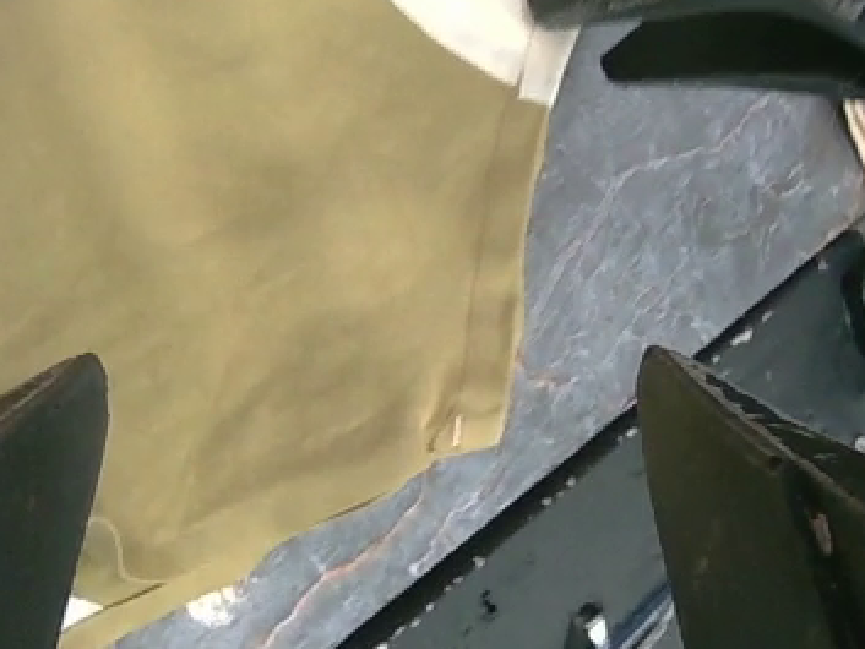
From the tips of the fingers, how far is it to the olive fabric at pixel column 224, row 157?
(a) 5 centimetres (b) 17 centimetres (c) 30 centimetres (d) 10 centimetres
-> (d) 10 centimetres
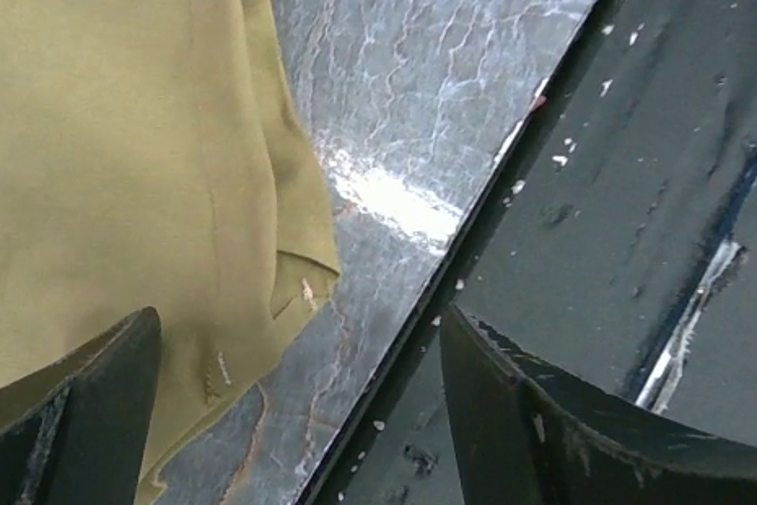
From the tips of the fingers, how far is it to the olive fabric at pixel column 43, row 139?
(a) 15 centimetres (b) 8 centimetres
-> (b) 8 centimetres
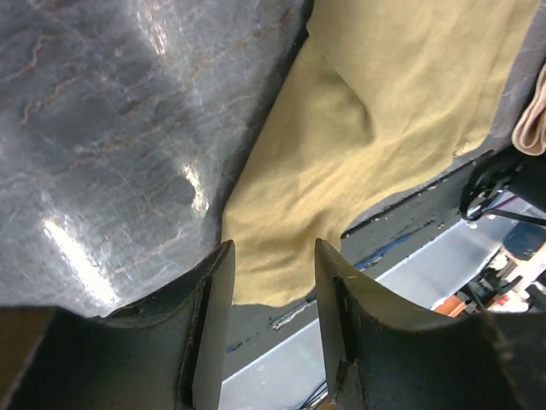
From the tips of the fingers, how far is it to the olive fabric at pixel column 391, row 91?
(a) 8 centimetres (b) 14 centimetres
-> (a) 8 centimetres
